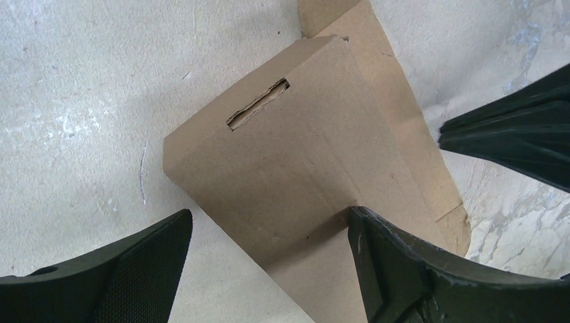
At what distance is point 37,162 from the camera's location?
0.14 meters

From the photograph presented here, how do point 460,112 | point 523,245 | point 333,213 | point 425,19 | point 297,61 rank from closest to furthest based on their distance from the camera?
point 297,61
point 333,213
point 425,19
point 460,112
point 523,245

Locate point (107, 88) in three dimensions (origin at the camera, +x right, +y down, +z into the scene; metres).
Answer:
(-0.090, -0.037, 0.141)

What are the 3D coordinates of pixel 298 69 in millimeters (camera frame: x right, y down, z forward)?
(3, -37, 114)

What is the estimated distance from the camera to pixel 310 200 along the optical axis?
0.13 meters

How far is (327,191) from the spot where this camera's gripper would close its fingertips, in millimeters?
31

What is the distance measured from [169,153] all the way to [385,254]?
0.10m

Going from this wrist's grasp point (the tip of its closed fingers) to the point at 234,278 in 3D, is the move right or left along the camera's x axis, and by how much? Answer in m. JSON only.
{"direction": "left", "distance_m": 0.030}

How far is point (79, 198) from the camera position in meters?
0.15

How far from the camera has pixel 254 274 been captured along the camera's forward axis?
0.654 ft

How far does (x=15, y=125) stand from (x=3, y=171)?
2.3 cm

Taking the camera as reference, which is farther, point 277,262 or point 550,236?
point 550,236

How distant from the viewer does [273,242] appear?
13.2 cm

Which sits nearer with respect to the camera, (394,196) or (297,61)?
(297,61)

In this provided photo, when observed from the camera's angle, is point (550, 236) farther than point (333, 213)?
Yes

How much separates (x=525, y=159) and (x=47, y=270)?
8.07 inches

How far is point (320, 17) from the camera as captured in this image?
164mm

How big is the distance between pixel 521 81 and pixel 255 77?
22.0 cm

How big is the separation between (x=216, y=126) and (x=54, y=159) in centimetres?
9.4

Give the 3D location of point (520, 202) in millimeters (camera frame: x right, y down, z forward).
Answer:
(220, 36, 272)

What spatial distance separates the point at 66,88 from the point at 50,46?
0.02 metres

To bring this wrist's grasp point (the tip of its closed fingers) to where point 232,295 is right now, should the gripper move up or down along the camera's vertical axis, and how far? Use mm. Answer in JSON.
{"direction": "down", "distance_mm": 66}

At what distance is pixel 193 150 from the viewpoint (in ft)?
0.36

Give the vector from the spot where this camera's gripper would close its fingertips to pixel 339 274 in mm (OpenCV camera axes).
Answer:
(34, 34, 5)

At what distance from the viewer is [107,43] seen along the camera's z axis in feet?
0.45

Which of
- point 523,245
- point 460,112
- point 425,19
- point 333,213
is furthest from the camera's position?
point 523,245

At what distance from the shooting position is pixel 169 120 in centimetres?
15.4
